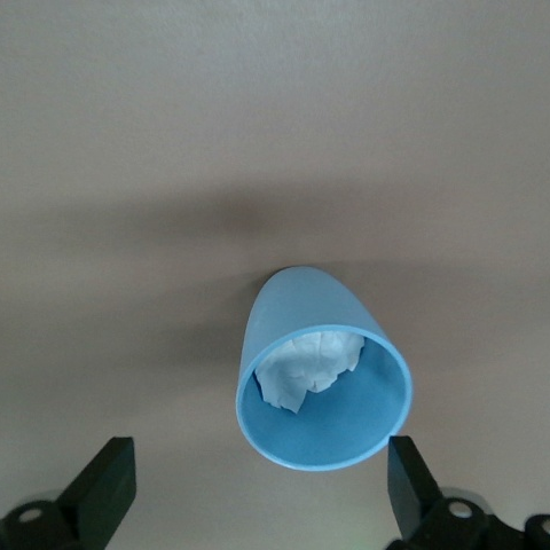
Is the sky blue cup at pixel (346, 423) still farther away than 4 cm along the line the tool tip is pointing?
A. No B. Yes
B. Yes

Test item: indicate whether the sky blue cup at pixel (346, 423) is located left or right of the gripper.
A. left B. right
B. right

